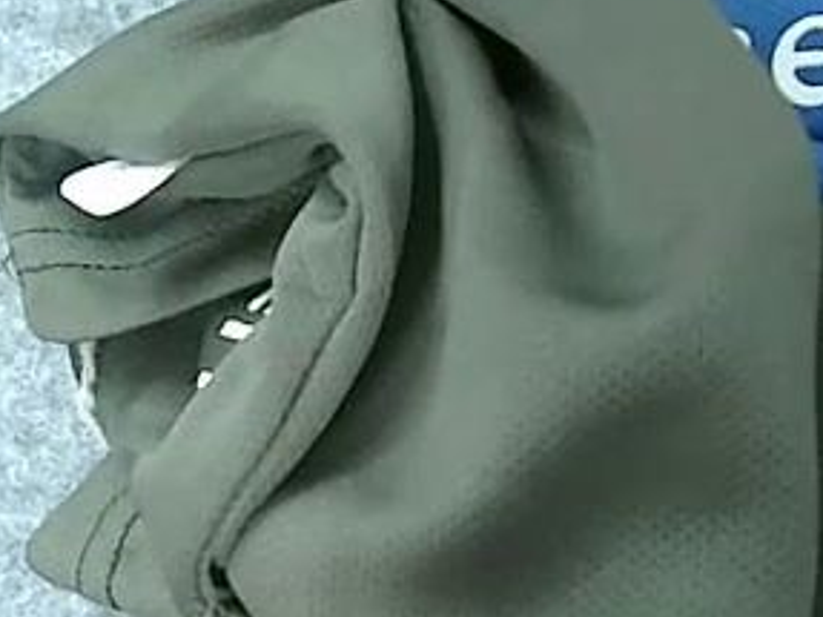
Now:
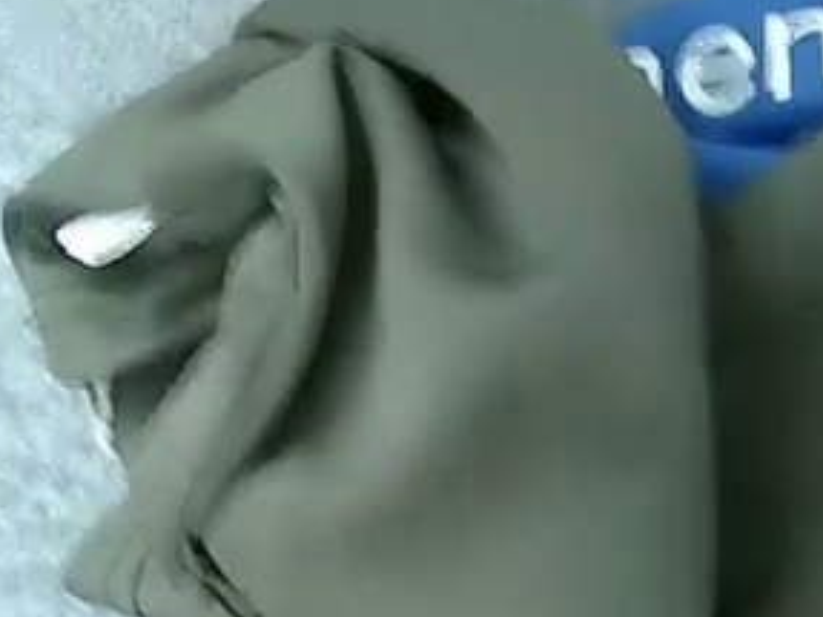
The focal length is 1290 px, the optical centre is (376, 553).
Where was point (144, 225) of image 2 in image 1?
[163, 178]
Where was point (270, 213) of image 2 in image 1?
[323, 187]
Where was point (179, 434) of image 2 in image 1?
[205, 444]
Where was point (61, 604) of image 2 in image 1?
[15, 571]
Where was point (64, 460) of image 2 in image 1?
[28, 415]
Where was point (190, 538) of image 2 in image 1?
[212, 568]
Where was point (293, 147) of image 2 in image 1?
[357, 112]
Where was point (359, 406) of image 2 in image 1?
[413, 427]
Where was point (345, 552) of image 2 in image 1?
[387, 596]
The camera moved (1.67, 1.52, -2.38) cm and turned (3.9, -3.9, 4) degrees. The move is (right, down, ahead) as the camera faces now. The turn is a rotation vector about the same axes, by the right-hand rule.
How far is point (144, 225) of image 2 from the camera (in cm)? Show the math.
In image 1: (163, 178)
Lens distortion: small
With the camera's turn undone = (163, 178) rotated by (-3.9, 3.9, -4) degrees = (233, 287)
Shift in x = 233 - 144 = 89 px
Pixels from centre = 233 - 376 = -143 px
Depth = (focal length * move right - pixels from centre * move ahead) / shift = (1290 * 1.67 - (-143) * (-2.38)) / 89 = (2154.3 - 340.34) / 89 = 1813.96 / 89 = 20.4 cm
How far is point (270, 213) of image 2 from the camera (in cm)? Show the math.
In image 1: (323, 187)
Lens distortion: small
With the camera's turn undone = (323, 187) rotated by (-3.9, 3.9, -4) degrees = (389, 282)
Shift in x = 389 - 270 = 119 px
Pixels from centre = 389 - 376 = 13 px
Depth = (focal length * move right - pixels from centre * move ahead) / shift = (1290 * 1.67 - 13 * (-2.38)) / 119 = (2154.3 - (-30.94)) / 119 = 2185.24 / 119 = 18.4 cm
